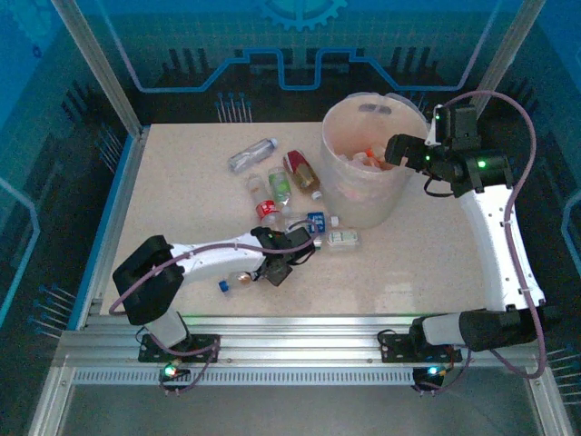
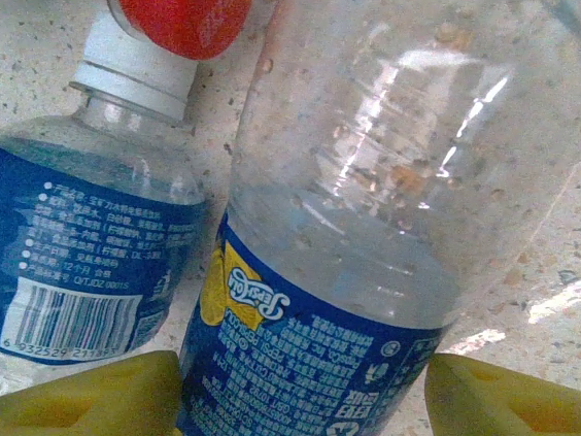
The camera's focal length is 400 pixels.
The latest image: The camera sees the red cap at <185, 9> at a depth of 8.5 centimetres.
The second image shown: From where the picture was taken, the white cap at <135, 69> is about 10.5 centimetres away.
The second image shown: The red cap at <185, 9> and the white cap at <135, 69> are 2.8 centimetres apart.
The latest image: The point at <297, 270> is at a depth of 7.5 centimetres.
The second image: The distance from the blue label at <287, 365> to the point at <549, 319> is 7.8 centimetres.
